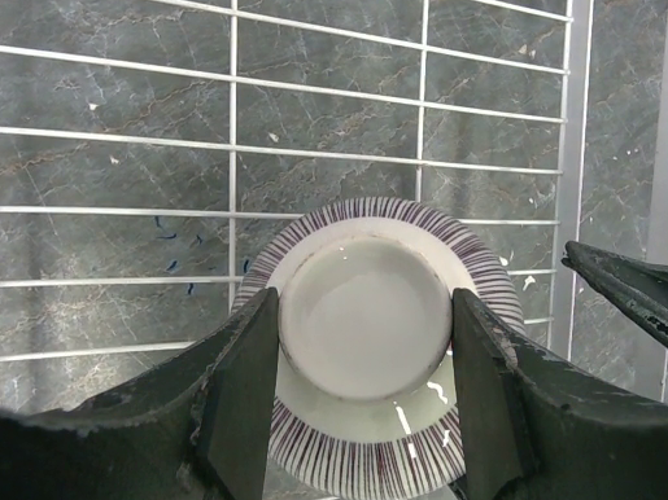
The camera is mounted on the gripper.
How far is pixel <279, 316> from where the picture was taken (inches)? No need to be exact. About 5 in from the camera.
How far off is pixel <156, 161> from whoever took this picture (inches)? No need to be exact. Looks like 9 in.
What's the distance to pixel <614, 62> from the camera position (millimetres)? I'd say 315 mm.
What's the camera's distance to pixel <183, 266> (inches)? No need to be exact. I'd say 10 in.
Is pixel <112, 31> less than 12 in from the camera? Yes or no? Yes
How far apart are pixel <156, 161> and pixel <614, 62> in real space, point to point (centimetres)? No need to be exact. Approximately 29 cm.
